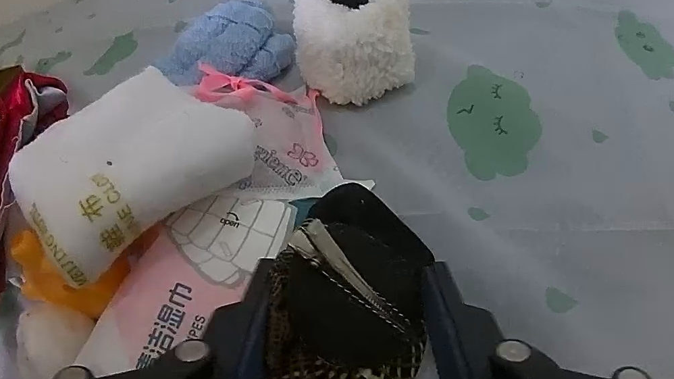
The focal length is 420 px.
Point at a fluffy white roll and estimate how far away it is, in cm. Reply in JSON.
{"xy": [356, 45], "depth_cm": 18.7}
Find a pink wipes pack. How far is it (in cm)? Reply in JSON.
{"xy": [179, 301], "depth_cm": 11.8}
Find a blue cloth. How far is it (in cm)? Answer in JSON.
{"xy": [227, 37], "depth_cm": 21.8}
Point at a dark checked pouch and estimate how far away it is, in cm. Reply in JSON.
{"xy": [356, 247], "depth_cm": 10.5}
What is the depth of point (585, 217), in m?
0.147
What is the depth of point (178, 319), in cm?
11.4
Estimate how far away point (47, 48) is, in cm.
36.8
